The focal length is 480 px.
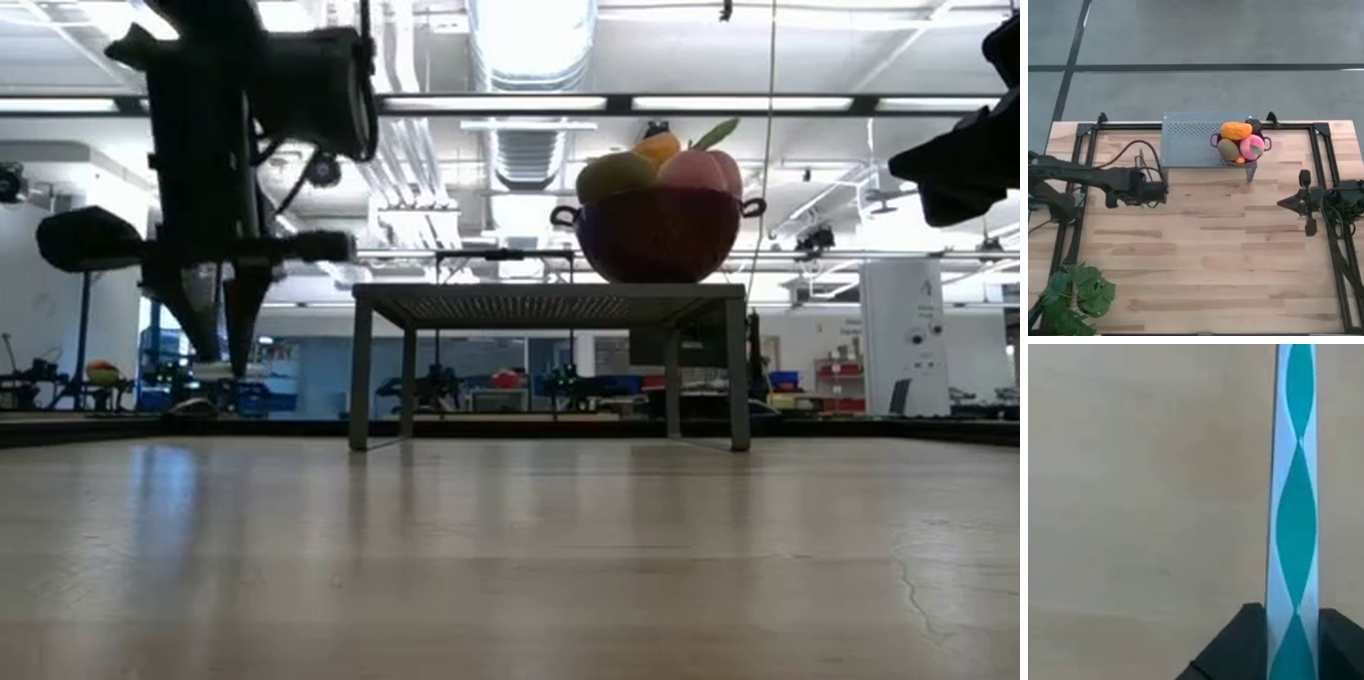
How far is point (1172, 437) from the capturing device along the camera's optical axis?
0.160 meters

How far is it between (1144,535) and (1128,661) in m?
0.043

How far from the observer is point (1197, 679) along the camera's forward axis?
0.229 ft

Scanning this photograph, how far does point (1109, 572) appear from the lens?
161mm

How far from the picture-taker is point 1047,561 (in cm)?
16.2

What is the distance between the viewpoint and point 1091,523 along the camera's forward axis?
16.1 cm

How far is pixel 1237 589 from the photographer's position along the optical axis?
159 millimetres

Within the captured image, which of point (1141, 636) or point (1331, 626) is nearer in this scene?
point (1331, 626)

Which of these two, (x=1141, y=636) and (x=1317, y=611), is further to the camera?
(x=1141, y=636)

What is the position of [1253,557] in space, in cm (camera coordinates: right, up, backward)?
(1.9, -1.5, -15.8)

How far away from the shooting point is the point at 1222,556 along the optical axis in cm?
15.9

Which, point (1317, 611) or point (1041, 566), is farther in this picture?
point (1041, 566)

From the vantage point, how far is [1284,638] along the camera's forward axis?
95mm

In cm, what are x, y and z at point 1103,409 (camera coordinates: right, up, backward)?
(-2.9, 3.3, -16.1)

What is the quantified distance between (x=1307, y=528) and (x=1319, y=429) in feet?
0.223

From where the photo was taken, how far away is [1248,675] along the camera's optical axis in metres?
0.071

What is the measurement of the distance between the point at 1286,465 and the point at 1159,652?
87mm

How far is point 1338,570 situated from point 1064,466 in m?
0.097

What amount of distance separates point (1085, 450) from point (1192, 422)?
3.6cm

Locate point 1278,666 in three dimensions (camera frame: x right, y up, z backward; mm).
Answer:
(17, -31, -93)

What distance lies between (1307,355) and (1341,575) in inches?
3.11
